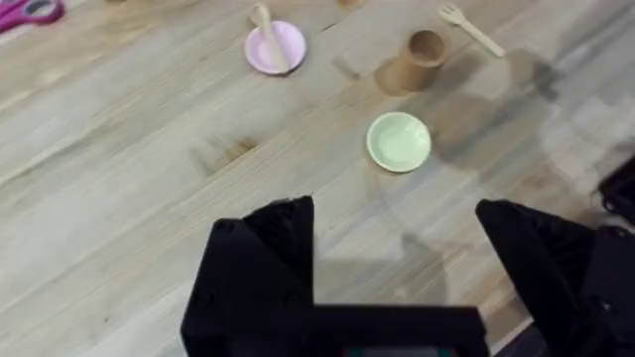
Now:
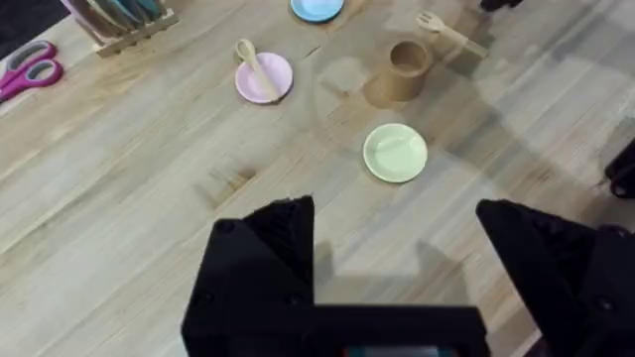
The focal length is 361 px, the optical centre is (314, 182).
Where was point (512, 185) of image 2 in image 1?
[508, 188]
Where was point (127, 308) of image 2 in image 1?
[109, 266]
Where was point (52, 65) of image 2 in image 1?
[52, 2]
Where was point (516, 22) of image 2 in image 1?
[535, 26]
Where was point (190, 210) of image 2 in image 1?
[185, 174]
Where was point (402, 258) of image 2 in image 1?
[393, 247]
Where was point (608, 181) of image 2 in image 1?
[600, 195]
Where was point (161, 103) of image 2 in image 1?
[164, 59]
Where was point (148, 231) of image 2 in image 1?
[138, 190]
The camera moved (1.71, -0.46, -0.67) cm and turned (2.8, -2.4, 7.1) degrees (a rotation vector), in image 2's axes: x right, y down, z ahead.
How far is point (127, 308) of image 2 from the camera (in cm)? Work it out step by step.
In image 1: (109, 266)
Lens distortion: small
With the camera's turn undone = (109, 266) rotated by (-2.8, 2.4, -7.1) degrees = (139, 306)
Disparity in x = 139 − 127 = 12 px
Pixels from centre = 139 − 314 = -175 px
Depth = (focal length × move right − pixels from centre × move ahead) ÷ disparity = (361 × 1.71 − (-175) × (-0.67)) ÷ 12 = (617.31 − 117.25) ÷ 12 = 500.06 ÷ 12 = 41.7 cm
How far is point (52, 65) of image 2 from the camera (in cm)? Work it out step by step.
In image 1: (52, 2)
Lens distortion: small
With the camera's turn undone = (52, 2) rotated by (-2.8, 2.4, -7.1) degrees = (61, 59)
Disparity in x = 61 − 52 = 9 px, too small to triangulate
Depth by eye ≈ 52.7 cm
